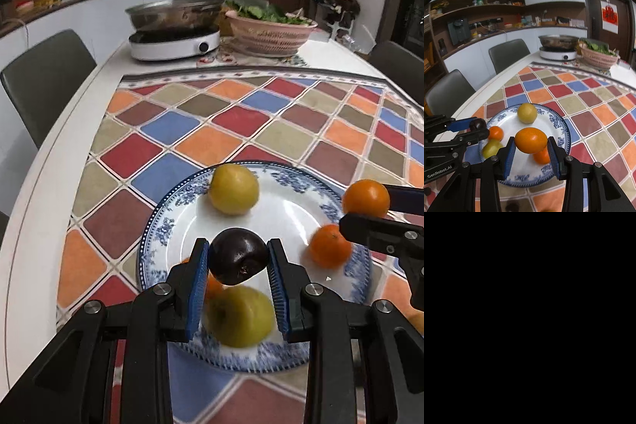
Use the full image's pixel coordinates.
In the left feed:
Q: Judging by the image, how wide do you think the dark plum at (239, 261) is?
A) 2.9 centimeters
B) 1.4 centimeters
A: A
